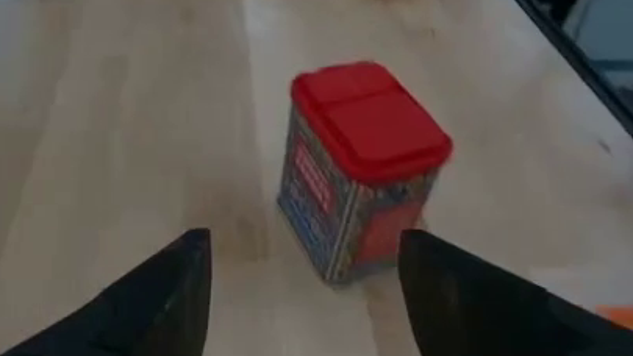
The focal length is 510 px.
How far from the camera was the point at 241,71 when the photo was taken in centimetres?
34.9

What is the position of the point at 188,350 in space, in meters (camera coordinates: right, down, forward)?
(-0.022, 0.029, 0.084)

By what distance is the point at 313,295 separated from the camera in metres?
0.238

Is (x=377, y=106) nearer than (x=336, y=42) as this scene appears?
Yes

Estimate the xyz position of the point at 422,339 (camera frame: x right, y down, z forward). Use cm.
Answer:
(1.9, 3.0, 9.7)

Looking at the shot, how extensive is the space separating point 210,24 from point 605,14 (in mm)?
2170

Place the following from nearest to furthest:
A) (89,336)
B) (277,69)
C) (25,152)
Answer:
1. (89,336)
2. (25,152)
3. (277,69)

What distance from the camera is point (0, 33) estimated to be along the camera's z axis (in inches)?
13.69

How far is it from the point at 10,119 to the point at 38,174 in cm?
5.4

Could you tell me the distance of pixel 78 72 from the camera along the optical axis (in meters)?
0.328

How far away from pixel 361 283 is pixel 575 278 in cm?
10.9

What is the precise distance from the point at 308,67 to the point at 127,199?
0.165 m

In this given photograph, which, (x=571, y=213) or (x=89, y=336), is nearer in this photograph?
(x=89, y=336)

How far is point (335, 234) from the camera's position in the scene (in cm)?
21.8

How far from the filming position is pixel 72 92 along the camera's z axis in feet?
1.027

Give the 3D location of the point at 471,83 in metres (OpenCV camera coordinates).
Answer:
(0.109, -0.068, 0.373)

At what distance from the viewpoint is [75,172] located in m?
0.268

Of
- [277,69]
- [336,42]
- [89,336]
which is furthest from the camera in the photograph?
[336,42]

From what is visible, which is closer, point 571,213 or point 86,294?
point 86,294

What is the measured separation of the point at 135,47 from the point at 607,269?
32.3 cm

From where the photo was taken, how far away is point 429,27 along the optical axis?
42.1cm

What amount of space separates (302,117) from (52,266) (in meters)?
0.137

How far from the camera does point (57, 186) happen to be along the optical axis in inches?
10.22
